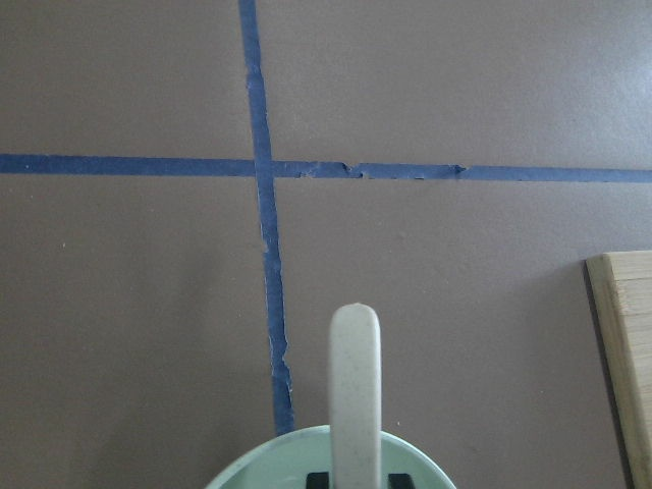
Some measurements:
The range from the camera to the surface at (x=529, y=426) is 28 centimetres.
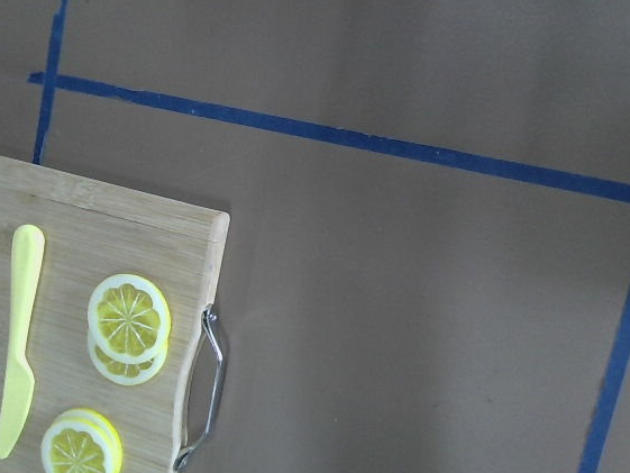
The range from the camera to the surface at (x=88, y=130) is 37 centimetres.
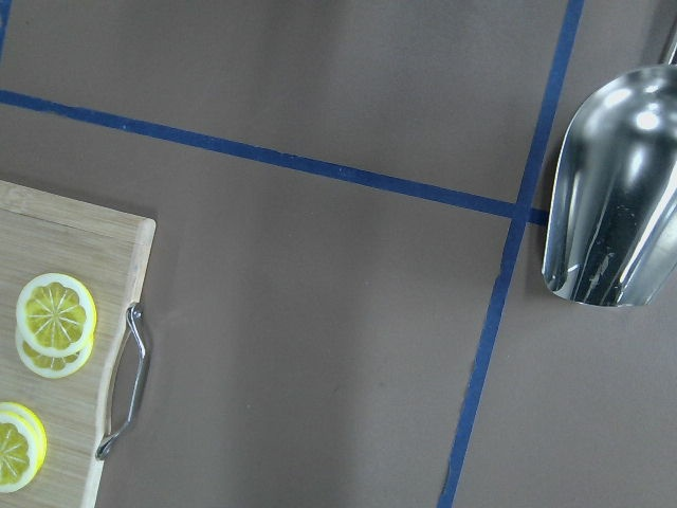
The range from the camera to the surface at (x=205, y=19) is 35 centimetres.
